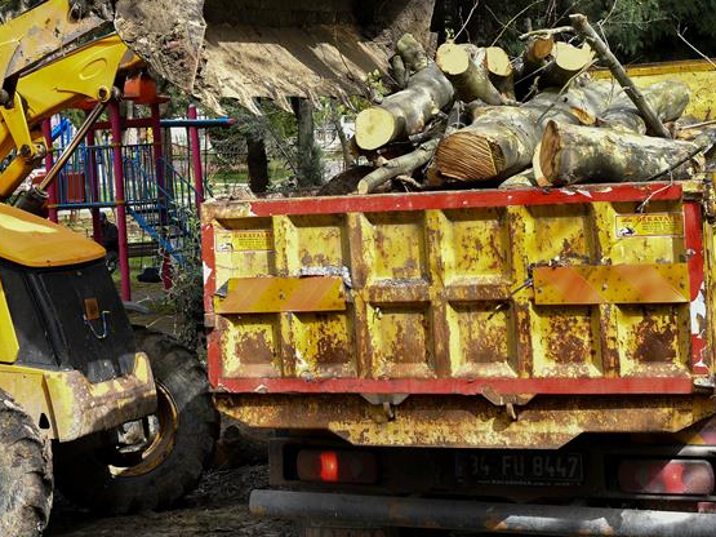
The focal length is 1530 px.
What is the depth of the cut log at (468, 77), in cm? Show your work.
Opposite edges: (448, 42), (498, 105)
Physical span ≈ 36.4 cm
Apparent span = √((498 - 448)² + (105 - 42)²) = 80 px
Distance = focal length · physical span / apparent span = 1530 · 36.4 / 80 = 696.1 cm
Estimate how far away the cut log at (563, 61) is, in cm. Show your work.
Opposite edges: (544, 64), (592, 64)
Physical span ≈ 22.9 cm
Apparent span = 592 - 544 = 48 px
Distance = focal length · physical span / apparent span = 1530 · 22.9 / 48 = 729.9 cm
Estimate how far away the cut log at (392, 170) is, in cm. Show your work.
Opposite edges: (356, 190), (435, 149)
Physical span ≈ 37.7 cm
Apparent span = √((435 - 356)² + (190 - 149)²) = 89 px
Distance = focal length · physical span / apparent span = 1530 · 37.7 / 89 = 648.1 cm
